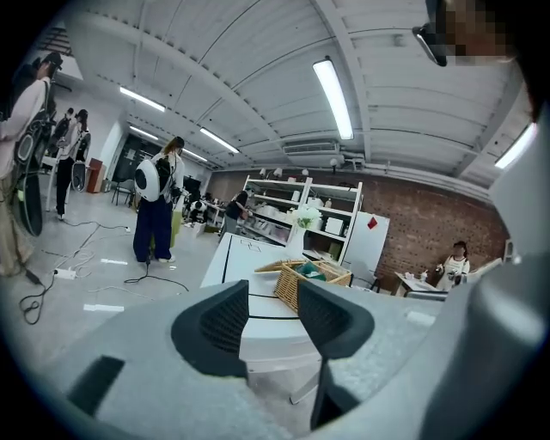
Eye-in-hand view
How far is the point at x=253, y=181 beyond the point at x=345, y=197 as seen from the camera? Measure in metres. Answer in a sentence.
My estimate is 1.18 meters.
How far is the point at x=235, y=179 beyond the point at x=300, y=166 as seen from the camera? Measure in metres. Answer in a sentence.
My estimate is 1.69 meters.
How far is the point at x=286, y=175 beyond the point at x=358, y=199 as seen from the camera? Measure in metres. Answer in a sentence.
My estimate is 1.79 meters.
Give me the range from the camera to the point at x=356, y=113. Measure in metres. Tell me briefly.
Roughly 1.54 meters from the viewpoint.
